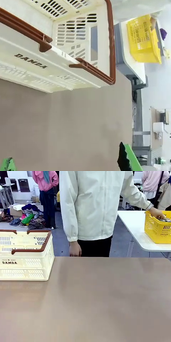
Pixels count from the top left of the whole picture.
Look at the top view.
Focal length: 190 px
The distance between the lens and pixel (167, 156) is 369.1 cm.
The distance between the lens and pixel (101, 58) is 46.6 cm.
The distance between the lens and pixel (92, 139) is 73.0 cm.
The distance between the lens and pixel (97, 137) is 77.1 cm.
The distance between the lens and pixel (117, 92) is 102.4 cm.
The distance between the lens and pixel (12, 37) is 23.5 cm.
